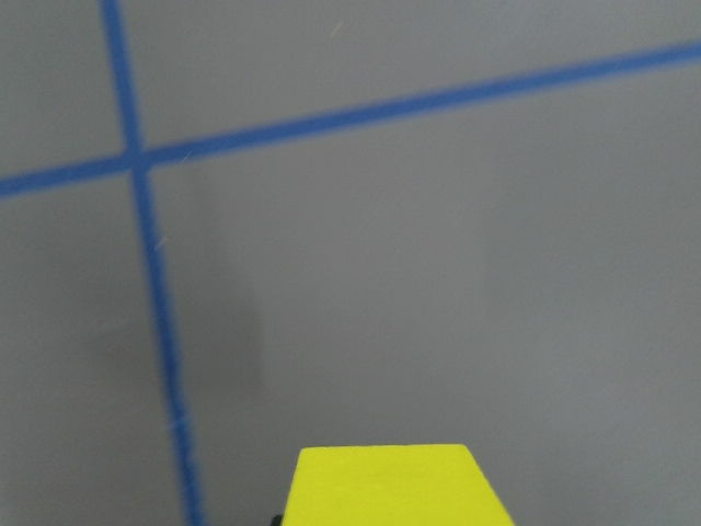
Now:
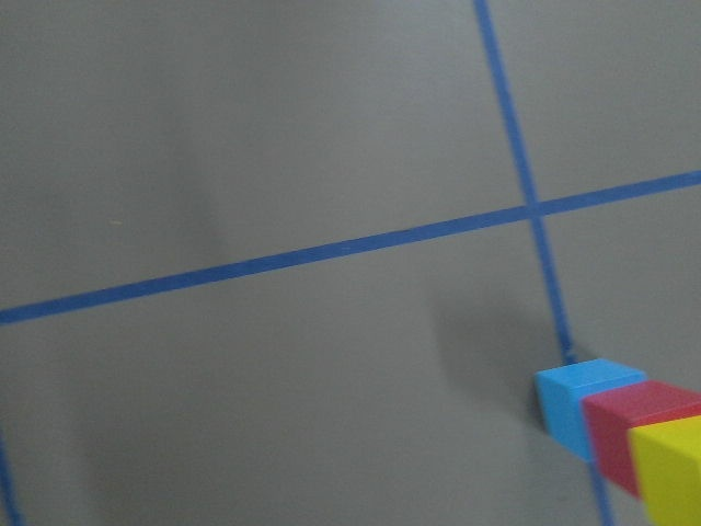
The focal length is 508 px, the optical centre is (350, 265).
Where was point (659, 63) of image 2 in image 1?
out of view
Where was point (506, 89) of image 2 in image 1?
out of view
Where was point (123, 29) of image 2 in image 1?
out of view
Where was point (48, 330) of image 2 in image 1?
out of view
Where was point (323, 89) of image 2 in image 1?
out of view
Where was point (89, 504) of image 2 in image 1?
out of view
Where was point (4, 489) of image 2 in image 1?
out of view
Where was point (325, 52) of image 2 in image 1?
out of view
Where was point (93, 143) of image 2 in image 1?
out of view
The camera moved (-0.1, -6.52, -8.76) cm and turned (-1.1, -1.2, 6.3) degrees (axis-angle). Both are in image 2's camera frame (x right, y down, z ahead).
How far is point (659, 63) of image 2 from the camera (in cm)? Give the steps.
Same point in image 1: out of view, so can't triangulate
Depth by eye ≈ 38.6 cm
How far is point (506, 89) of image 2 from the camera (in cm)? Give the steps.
Same point in image 1: out of view, so can't triangulate
Depth by eye ≈ 38.0 cm
